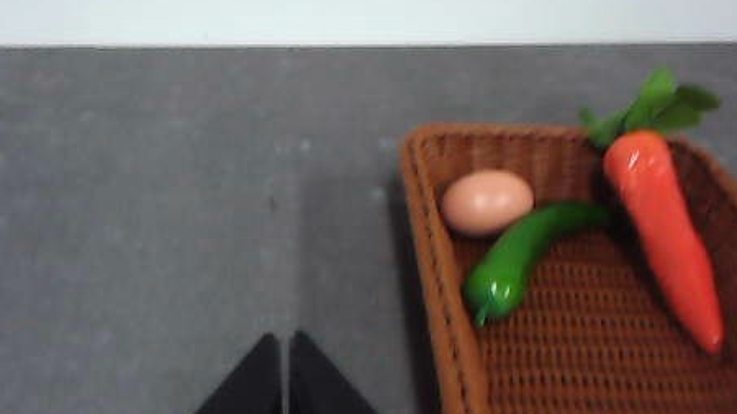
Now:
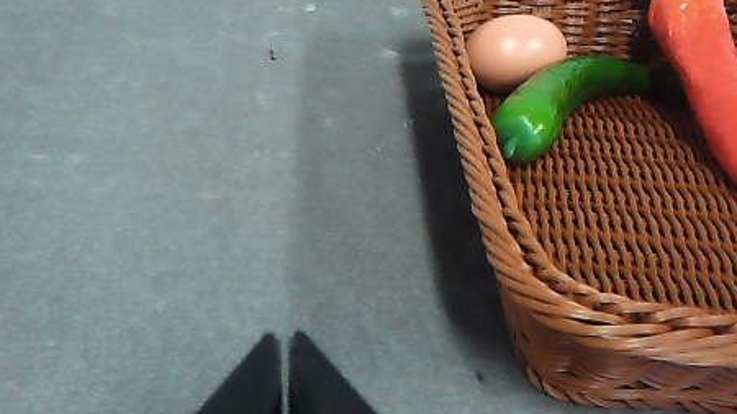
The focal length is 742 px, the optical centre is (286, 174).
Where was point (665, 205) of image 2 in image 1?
[622, 355]
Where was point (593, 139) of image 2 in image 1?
[559, 285]
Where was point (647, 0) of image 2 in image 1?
[602, 151]
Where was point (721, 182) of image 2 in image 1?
[673, 327]
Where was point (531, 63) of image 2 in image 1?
[501, 216]
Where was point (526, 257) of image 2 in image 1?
out of view
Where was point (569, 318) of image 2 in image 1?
out of view
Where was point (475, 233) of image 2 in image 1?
hidden
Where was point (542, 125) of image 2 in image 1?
[509, 290]
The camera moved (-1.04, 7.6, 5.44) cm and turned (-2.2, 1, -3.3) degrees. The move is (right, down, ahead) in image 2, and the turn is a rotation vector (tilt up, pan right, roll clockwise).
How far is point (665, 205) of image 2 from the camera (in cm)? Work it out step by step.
In image 1: (622, 355)
Lens distortion: small
With the camera's turn undone = (622, 355) rotated by (2.2, -1, 3.3) degrees = (594, 342)
Disparity in y = 342 - 205 = 137 px
Pixels from centre = 342 - 174 = 168 px
Depth = (focal length × move down - pixels from centre × move ahead) / disparity = (742 × 7.6 - 168 × 5.44) / 137 = (5639.2 - 913.92) / 137 = 4725.28 / 137 = 34.5 cm
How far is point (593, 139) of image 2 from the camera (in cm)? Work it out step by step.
In image 1: (559, 285)
Lens distortion: small
With the camera's turn undone = (559, 285) rotated by (2.2, -1, 3.3) degrees = (537, 270)
Disparity in y = 270 - 139 = 131 px
Pixels from centre = 270 - 174 = 96 px
Depth = (focal length × move down - pixels from centre × move ahead) / disparity = (742 × 7.6 - 96 × 5.44) / 131 = (5639.2 - 522.24) / 131 = 5116.96 / 131 = 39.1 cm
